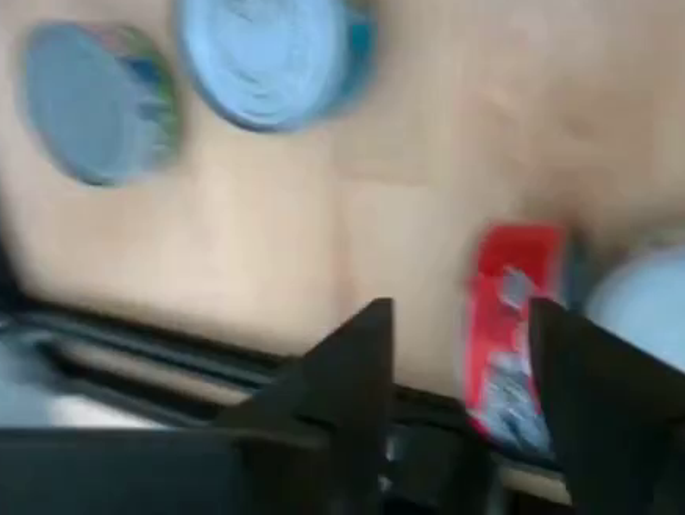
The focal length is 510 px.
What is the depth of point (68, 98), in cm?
26.6
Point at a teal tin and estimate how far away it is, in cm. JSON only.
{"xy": [271, 13], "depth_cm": 20.6}
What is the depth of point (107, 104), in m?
0.259
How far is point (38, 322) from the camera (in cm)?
38.4
